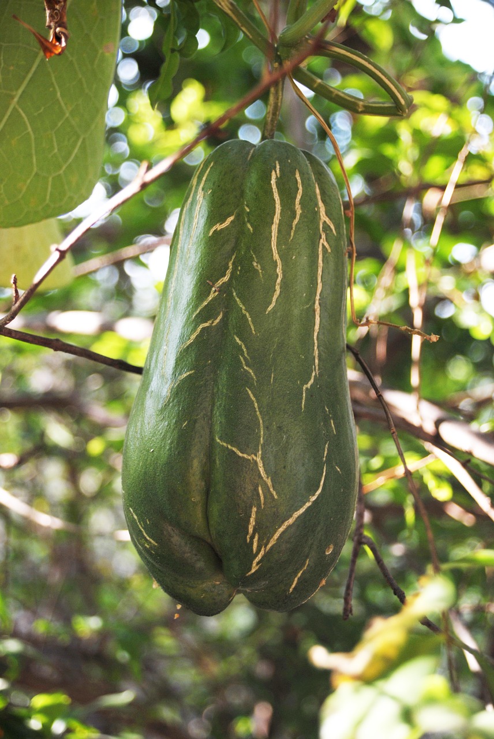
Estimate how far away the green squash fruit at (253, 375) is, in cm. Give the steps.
Edge pixels: (224, 142), (221, 611)
Physical size ≈ 11.8 cm
Size in pixels = √((224 − 221)² + (611 − 142)²) = 469 px
Focal length ≈ 1340 px
Distance from the camera = focal length × physical size ÷ size in pixels = 1340 × 11.8 ÷ 469 = 33.7 cm
